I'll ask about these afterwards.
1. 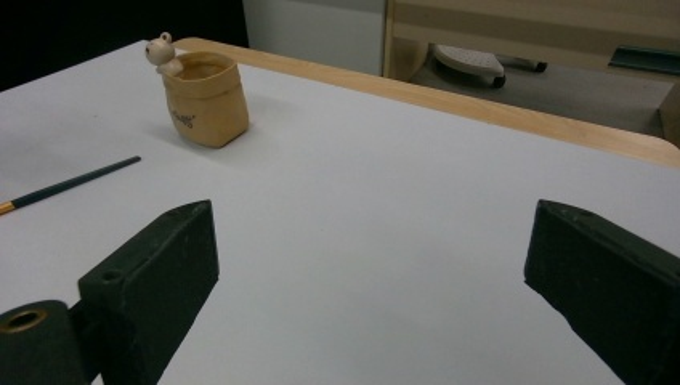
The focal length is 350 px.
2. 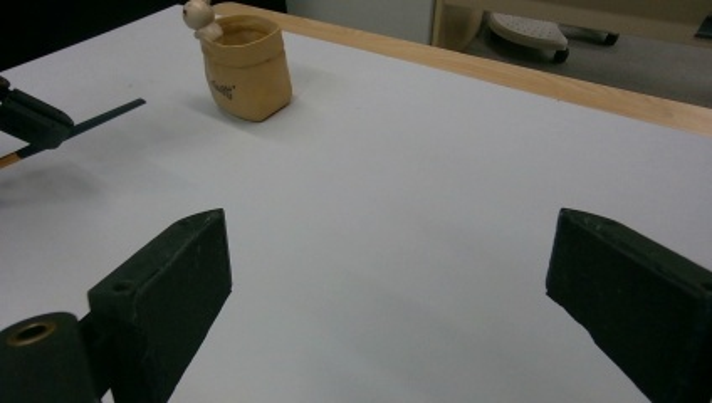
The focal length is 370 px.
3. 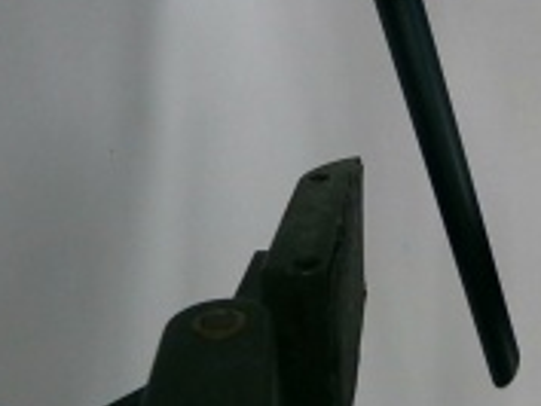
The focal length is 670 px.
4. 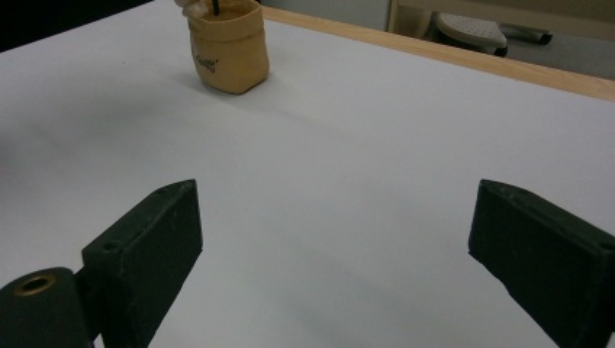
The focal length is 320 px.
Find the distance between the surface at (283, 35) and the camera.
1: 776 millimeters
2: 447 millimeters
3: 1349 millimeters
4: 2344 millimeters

2

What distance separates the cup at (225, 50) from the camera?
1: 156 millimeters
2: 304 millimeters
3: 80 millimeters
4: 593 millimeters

2

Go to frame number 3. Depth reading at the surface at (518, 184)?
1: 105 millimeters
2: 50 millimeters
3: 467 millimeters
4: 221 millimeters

4

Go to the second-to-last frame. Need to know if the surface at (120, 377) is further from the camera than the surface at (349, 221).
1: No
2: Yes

2

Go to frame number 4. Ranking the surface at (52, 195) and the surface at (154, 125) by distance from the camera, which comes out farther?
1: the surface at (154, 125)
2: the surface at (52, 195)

1

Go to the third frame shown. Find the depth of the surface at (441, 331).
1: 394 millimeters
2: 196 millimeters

2

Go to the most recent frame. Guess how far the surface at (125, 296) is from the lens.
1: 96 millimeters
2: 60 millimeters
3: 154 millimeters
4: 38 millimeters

2

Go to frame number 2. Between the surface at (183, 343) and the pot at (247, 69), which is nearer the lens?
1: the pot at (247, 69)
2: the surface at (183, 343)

2

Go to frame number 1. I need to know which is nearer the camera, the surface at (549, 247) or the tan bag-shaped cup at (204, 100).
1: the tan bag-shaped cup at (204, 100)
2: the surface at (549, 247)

2

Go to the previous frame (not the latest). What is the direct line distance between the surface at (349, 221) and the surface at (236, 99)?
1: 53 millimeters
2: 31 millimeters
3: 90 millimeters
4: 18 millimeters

3

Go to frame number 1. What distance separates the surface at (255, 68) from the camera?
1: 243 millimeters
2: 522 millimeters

2

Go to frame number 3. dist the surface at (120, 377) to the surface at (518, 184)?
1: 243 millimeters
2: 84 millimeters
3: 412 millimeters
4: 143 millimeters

4

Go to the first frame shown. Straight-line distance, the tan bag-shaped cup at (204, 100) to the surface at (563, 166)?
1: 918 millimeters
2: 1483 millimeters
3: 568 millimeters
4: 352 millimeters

4

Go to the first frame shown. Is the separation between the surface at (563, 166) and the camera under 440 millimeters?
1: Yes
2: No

1

